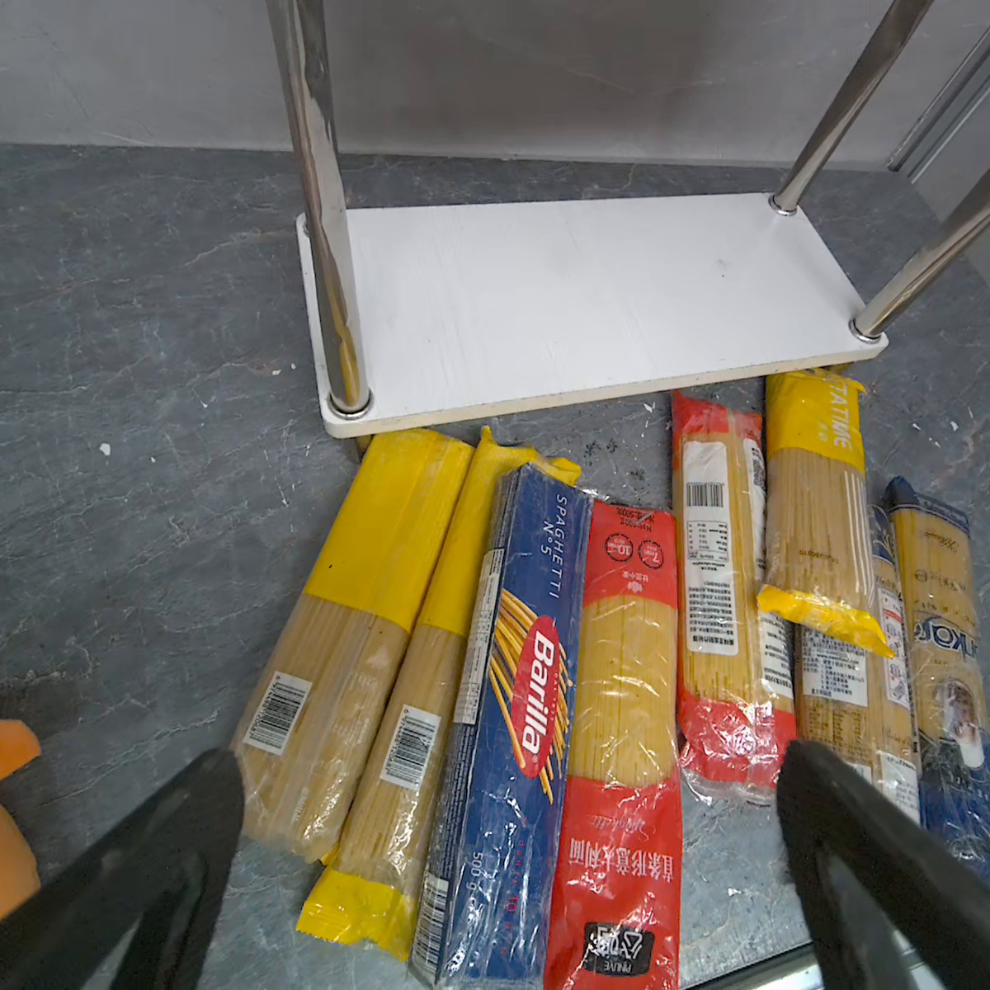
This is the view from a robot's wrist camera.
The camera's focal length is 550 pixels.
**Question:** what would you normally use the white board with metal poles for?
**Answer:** as a shelf for storing things

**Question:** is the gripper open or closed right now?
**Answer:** open

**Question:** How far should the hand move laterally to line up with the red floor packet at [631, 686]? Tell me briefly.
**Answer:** It comes to 8.0 cm to the right.

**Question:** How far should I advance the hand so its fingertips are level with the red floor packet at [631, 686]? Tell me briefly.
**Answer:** About 20.0 cm along the axis.

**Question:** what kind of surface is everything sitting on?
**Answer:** A dark grey, marble-patterned surface with small white flecks on it.

